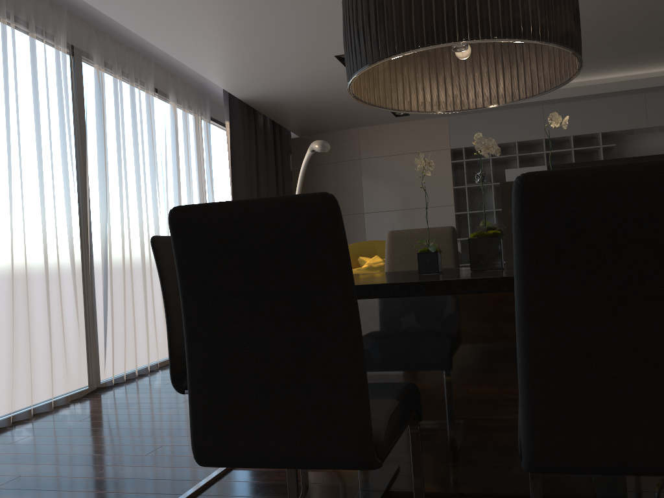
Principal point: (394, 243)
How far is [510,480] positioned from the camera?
6.22ft

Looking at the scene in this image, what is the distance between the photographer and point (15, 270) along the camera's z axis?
3414 millimetres

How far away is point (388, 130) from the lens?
23.7 ft

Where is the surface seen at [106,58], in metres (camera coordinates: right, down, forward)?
(-2.25, -1.44, 4.45)

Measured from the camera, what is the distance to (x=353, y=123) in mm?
7081

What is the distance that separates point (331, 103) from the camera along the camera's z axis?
6102 millimetres

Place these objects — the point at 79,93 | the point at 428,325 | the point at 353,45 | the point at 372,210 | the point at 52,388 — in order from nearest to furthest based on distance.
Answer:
1. the point at 353,45
2. the point at 428,325
3. the point at 52,388
4. the point at 79,93
5. the point at 372,210

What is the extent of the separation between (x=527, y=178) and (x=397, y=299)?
1053 millimetres

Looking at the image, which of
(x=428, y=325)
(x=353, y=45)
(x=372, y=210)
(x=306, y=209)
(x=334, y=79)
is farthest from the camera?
(x=372, y=210)

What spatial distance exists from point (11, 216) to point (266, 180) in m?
3.39

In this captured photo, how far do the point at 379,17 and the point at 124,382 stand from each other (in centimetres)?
379

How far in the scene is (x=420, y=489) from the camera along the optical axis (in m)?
1.59

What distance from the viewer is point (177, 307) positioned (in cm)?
206

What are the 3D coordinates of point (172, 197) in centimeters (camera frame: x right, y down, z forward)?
(-206, -42, 527)

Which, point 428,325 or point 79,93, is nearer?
point 428,325

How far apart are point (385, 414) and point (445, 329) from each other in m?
0.71

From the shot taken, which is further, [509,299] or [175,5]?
[175,5]

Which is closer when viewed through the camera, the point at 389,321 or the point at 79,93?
the point at 389,321

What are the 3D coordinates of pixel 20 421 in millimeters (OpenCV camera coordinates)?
(-2226, 1057, 3390)

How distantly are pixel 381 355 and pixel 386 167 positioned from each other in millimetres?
5395

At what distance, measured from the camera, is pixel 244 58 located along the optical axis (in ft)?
15.1

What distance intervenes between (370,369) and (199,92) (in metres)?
4.83

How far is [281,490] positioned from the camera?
6.86 feet
